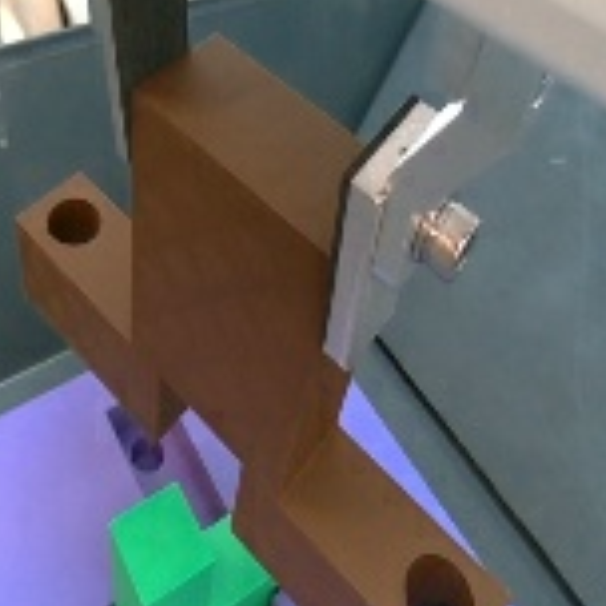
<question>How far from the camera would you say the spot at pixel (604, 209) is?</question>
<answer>0.400 m</answer>
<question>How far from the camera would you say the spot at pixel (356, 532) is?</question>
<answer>0.177 m</answer>
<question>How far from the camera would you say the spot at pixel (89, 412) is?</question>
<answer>0.315 m</answer>
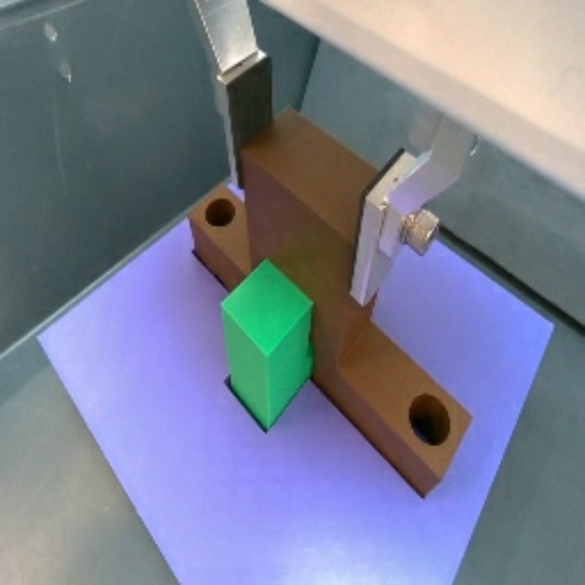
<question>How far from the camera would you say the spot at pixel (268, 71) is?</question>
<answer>0.142 m</answer>
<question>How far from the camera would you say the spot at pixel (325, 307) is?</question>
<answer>0.161 m</answer>
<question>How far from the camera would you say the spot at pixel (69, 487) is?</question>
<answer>0.221 m</answer>
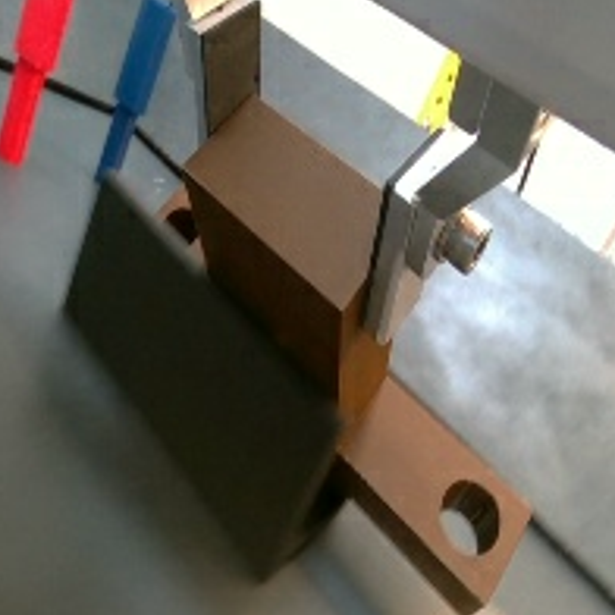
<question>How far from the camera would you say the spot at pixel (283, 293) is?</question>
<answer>0.137 m</answer>
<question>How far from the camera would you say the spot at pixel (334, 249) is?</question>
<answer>0.129 m</answer>
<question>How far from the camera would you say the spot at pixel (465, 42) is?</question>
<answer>0.067 m</answer>
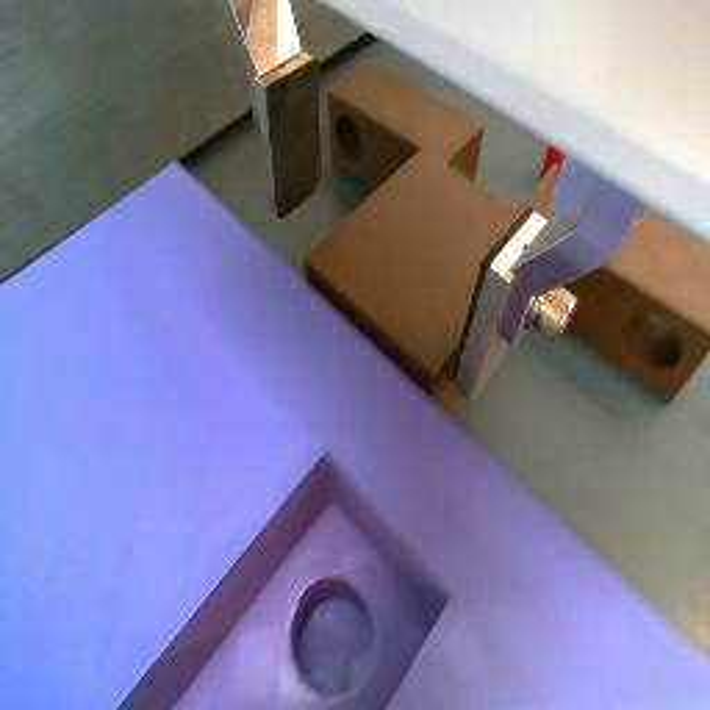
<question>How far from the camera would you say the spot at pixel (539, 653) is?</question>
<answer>0.076 m</answer>
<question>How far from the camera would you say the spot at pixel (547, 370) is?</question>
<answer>0.168 m</answer>
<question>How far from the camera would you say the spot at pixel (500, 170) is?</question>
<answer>0.227 m</answer>
